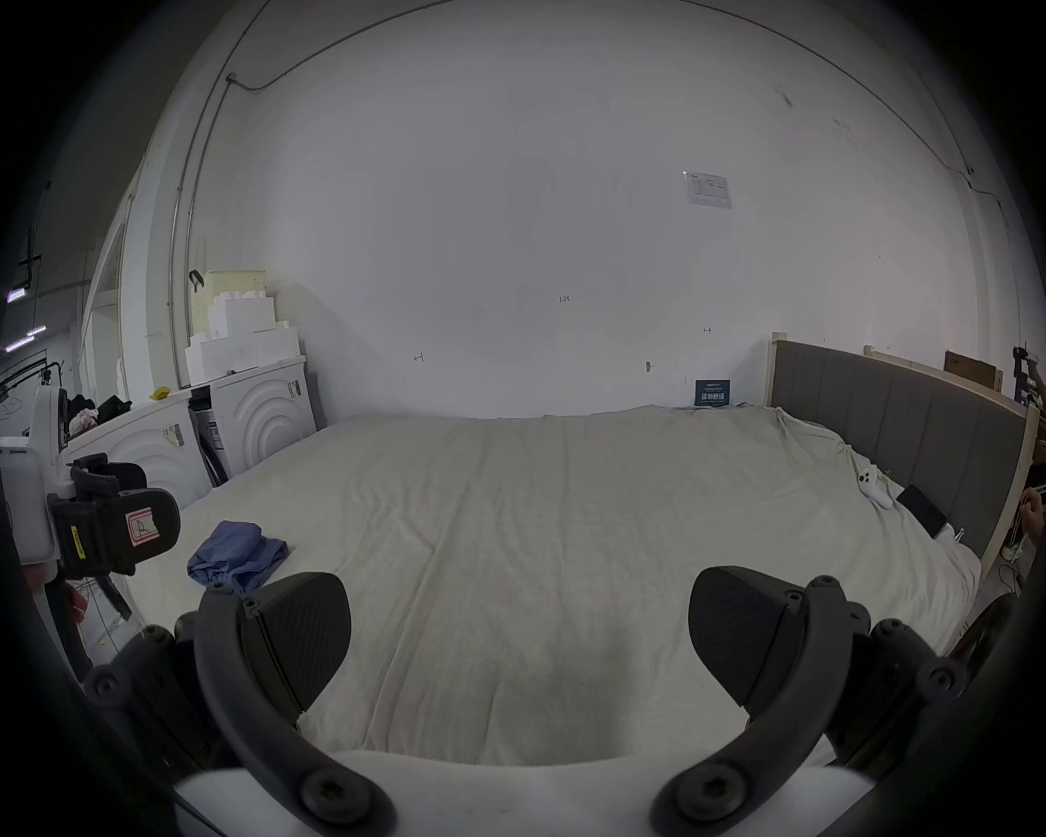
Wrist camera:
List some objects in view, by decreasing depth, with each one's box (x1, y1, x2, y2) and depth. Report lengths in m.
dark blue sign: [695, 380, 730, 407], 1.214 m
beige bed sheet: [129, 407, 980, 765], 0.412 m

